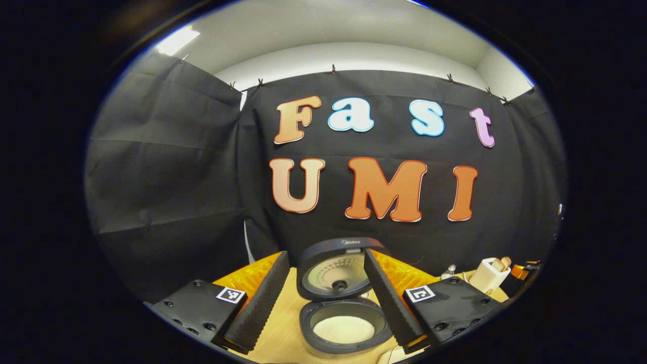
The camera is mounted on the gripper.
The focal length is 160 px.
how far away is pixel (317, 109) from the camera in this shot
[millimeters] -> around 810 mm
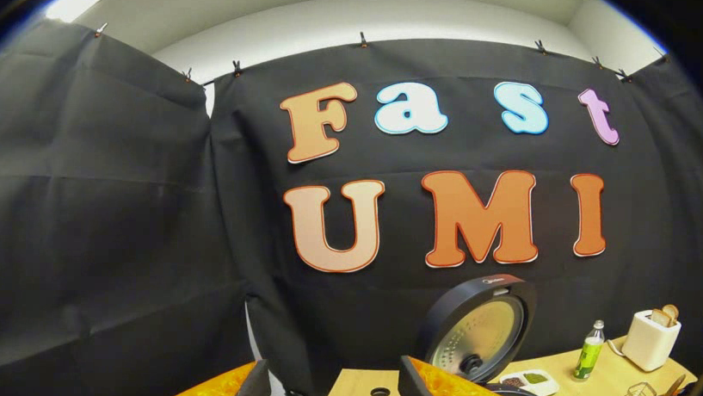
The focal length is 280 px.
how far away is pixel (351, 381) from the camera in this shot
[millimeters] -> around 666 mm
